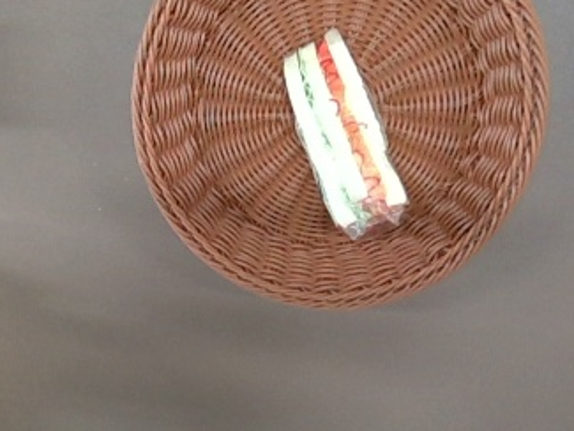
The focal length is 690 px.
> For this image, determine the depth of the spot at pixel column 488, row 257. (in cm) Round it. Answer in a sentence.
Along the camera's viewing axis, the spot at pixel column 488, row 257 is 57 centimeters out.
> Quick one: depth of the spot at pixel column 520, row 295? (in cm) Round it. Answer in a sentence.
In this image, the depth of the spot at pixel column 520, row 295 is roughly 57 centimeters.
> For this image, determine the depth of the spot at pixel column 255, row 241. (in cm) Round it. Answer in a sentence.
The distance between the lens and the spot at pixel column 255, row 241 is 56 centimeters.
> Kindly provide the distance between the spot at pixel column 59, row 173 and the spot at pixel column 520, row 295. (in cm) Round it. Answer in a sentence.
distance from the spot at pixel column 59, row 173 to the spot at pixel column 520, row 295 is roughly 40 centimeters
